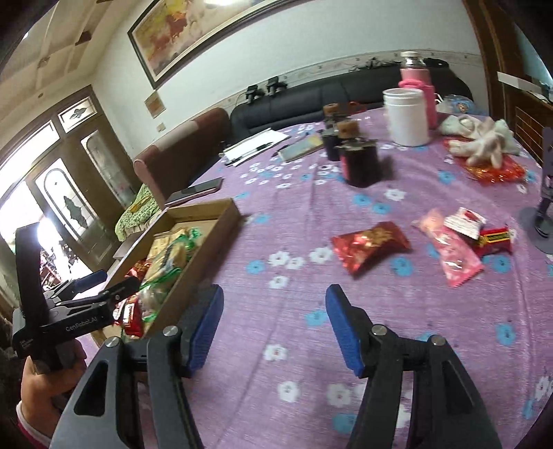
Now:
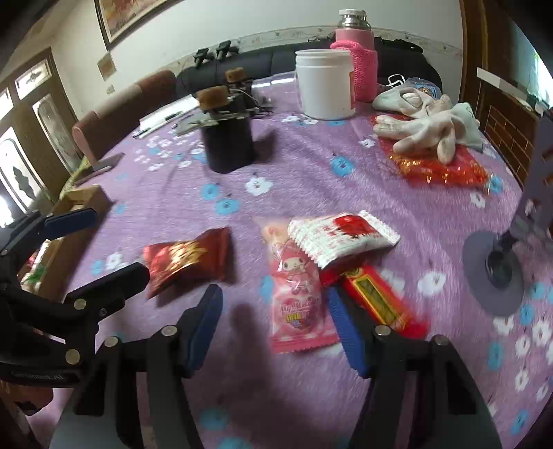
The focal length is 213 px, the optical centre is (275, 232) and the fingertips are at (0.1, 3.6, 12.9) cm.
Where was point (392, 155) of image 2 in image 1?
[467, 167]
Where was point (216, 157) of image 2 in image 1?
[359, 175]
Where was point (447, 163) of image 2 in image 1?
[499, 168]
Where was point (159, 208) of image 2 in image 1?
[314, 214]
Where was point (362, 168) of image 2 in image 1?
[457, 178]
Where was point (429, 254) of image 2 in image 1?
[504, 220]
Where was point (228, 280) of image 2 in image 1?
[407, 252]
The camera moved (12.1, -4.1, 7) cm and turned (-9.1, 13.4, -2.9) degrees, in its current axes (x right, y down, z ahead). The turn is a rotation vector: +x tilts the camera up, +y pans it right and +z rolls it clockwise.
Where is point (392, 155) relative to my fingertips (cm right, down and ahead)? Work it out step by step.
Match in image 1: (467, 167)
Lens distortion: too large to triangulate
Estimated depth ≈ 18.3 cm
Right of the camera ≈ 11.9 cm
Down from the camera ≈ -7.9 cm
Offset = (right, down, depth) - fingertips = (11.9, -7.9, 18.3) - (0.1, 3.6, 12.9) = (11.8, -11.5, 5.4) cm
Is that point where the fingertips would close? no
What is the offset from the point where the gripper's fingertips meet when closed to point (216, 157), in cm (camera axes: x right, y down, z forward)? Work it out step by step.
Match in image 1: (359, 175)
Lens distortion: too large to triangulate
Estimated depth ≈ 21.2 cm
Right of the camera ≈ -6.2 cm
Down from the camera ≈ -8.0 cm
Offset = (right, down, depth) - fingertips = (-6.2, -8.0, 21.2) - (0.1, 3.6, 12.9) = (-6.3, -11.6, 8.3) cm
Is that point where the fingertips would close? no
